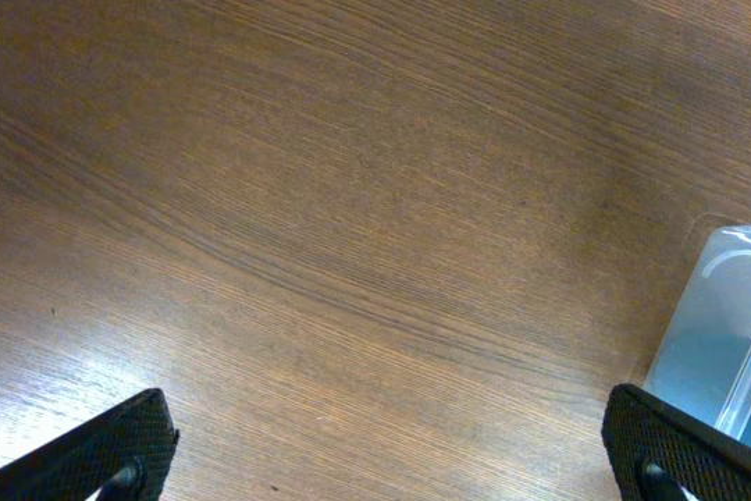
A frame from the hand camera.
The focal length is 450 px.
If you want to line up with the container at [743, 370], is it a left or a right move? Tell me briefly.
The container? right.
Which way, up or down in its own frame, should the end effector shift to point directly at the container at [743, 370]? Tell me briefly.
Move down.
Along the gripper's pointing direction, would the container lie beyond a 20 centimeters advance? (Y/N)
N
